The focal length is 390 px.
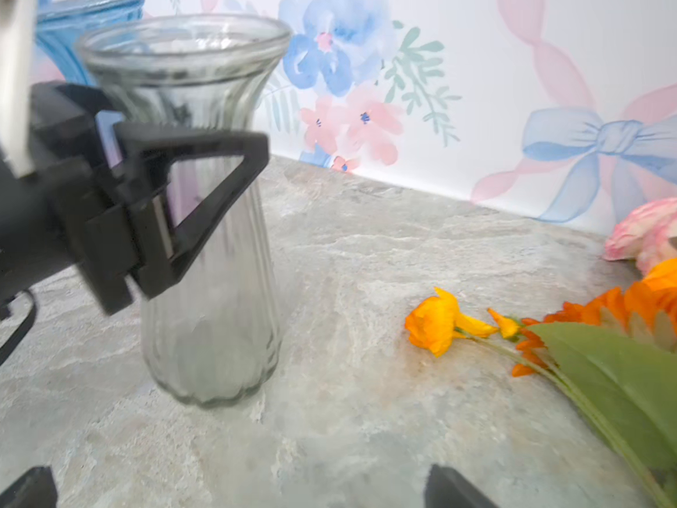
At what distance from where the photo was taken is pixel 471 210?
0.480 metres

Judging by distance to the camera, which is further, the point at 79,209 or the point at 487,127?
the point at 487,127

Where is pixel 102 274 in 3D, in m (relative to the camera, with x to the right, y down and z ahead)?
(-0.092, 0.007, 0.135)

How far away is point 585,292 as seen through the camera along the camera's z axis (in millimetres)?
392

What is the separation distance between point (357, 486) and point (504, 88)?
386 millimetres

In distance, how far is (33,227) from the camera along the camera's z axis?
12.5cm

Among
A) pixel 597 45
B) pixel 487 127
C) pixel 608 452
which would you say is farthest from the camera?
pixel 487 127

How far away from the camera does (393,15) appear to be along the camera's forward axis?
0.462 meters

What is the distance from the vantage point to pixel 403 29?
46.5 cm

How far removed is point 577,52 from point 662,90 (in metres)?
0.070

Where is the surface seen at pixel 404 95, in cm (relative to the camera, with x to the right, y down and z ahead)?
(7.1, -17.4, 49.8)

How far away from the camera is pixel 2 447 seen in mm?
230

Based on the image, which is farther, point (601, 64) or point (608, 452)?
point (601, 64)

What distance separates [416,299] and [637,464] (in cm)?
16.4

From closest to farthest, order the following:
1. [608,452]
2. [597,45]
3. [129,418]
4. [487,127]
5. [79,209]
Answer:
1. [79,209]
2. [129,418]
3. [608,452]
4. [597,45]
5. [487,127]

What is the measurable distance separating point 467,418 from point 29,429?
1.026 feet

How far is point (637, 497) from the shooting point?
262 millimetres

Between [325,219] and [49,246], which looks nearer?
[49,246]

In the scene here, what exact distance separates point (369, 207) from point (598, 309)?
24.6 centimetres

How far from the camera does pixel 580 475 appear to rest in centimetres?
26.7

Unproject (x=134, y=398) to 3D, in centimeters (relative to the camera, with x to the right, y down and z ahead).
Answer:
(-15.6, 10.4, 27.0)

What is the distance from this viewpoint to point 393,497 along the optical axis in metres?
0.242

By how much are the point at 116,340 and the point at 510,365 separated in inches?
12.50
